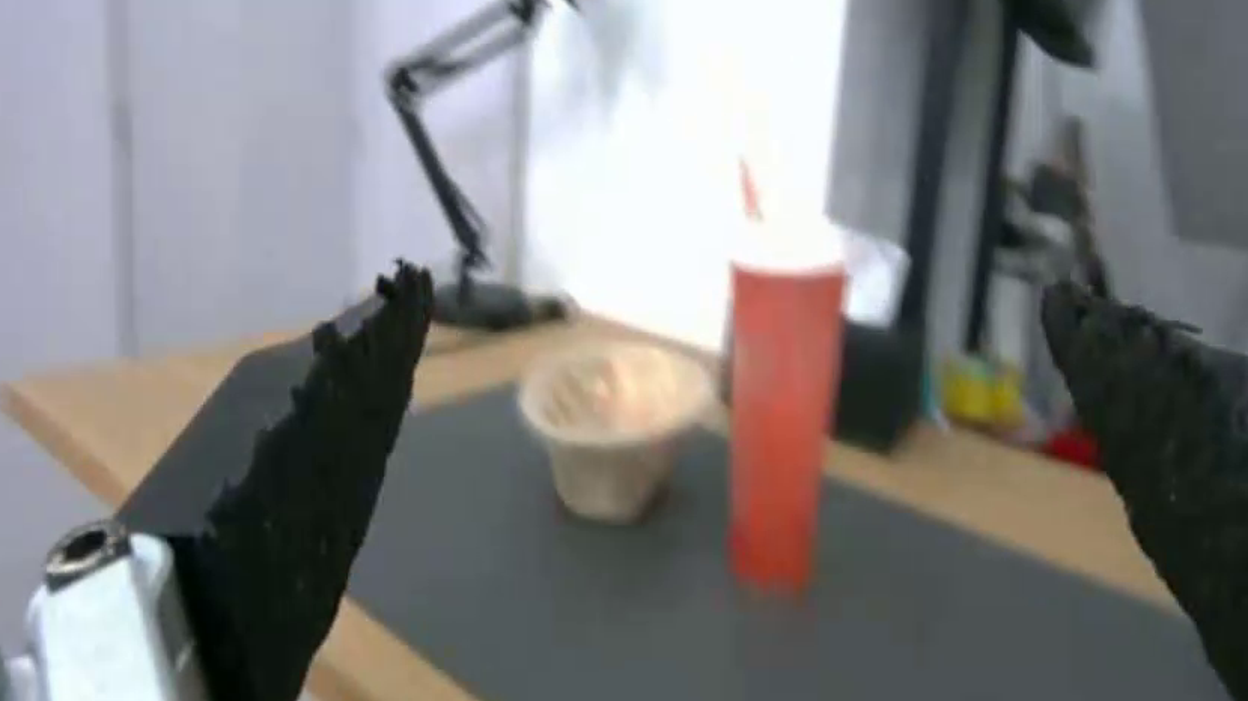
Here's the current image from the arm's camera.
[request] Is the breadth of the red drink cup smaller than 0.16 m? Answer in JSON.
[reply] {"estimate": true}
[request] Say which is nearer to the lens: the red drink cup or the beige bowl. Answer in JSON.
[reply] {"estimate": "red drink cup"}
